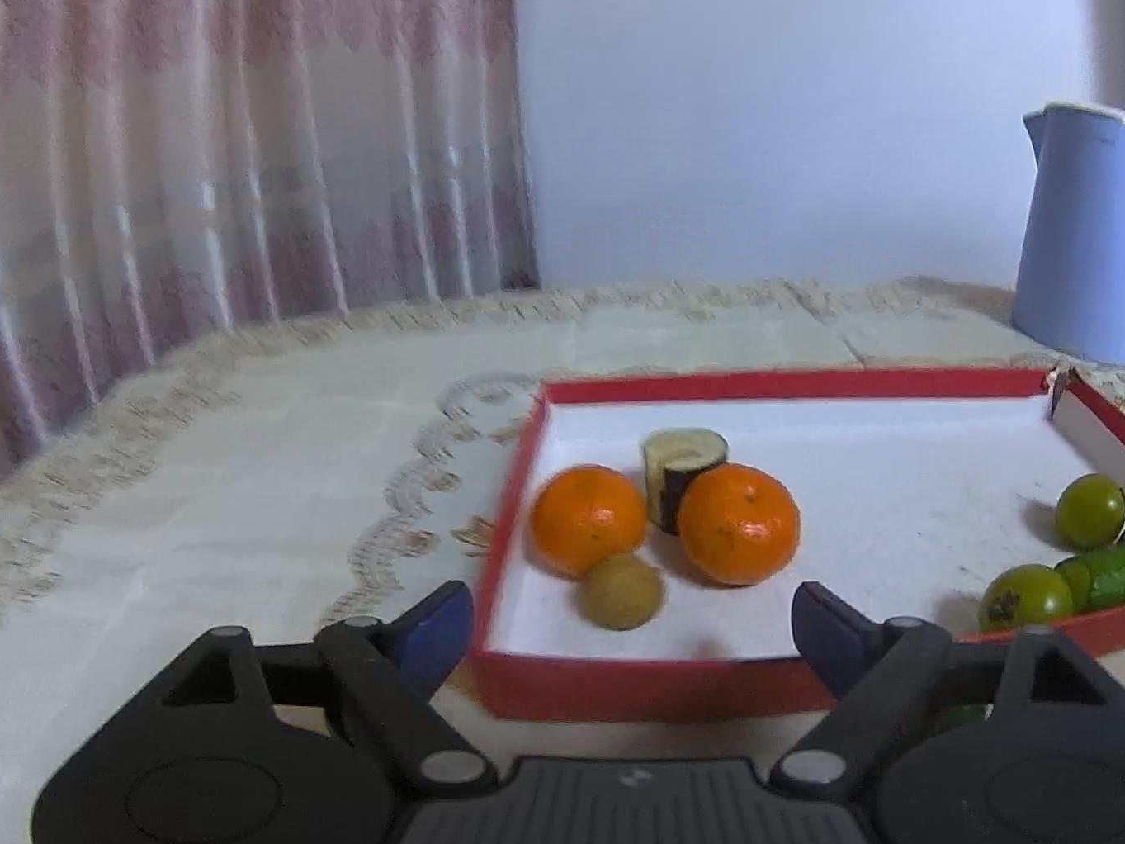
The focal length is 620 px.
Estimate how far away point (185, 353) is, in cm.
53.7
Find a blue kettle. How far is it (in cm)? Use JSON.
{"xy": [1094, 291], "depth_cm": 42.2}
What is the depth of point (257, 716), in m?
0.061
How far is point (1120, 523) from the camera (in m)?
0.208
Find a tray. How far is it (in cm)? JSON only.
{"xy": [924, 481], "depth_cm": 28.3}
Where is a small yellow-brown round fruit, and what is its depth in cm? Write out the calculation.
Pixel: (621, 594)
Endpoints: (589, 572), (655, 615)
Size in pixels = √((655 - 589)² + (615 - 572)²) = 79 px
True size ≈ 2.7 cm
Depth = focal length · true size / size in pixels = 620 · 2.7 / 79 = 21.2 cm
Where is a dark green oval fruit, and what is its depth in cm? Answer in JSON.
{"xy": [1029, 594], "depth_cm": 16.9}
